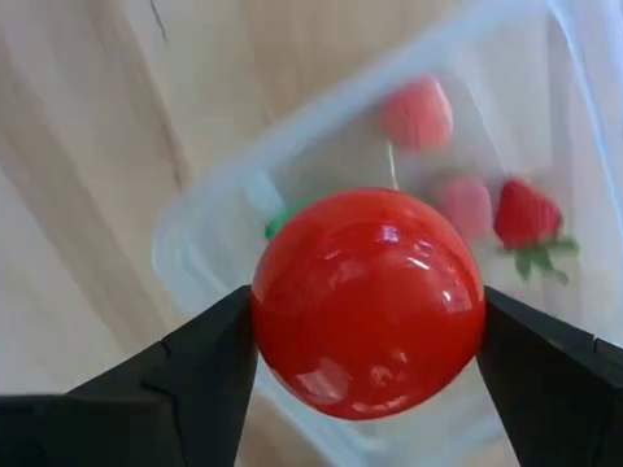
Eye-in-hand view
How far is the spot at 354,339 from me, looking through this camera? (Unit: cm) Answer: 8.4cm
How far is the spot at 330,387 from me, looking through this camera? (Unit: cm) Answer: 8.8cm
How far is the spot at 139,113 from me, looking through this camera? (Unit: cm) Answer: 19.0cm
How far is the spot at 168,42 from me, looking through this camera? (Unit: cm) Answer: 18.2cm
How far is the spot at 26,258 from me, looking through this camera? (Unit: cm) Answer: 20.7cm
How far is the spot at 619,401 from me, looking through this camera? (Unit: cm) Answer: 5.8cm
